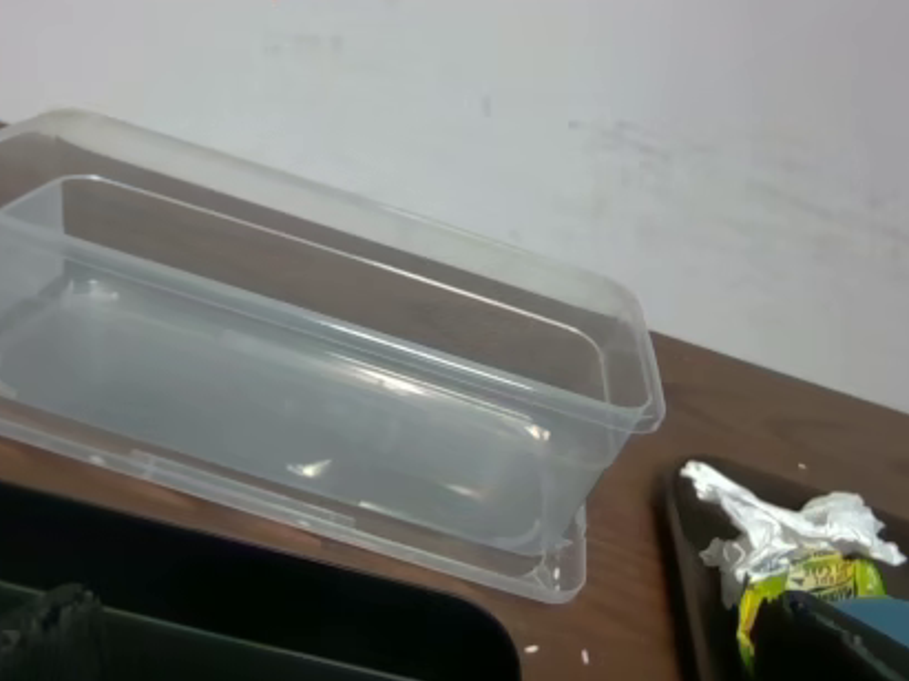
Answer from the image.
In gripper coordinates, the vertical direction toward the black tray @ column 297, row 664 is down.
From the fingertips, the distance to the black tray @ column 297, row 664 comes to 19.0 cm.
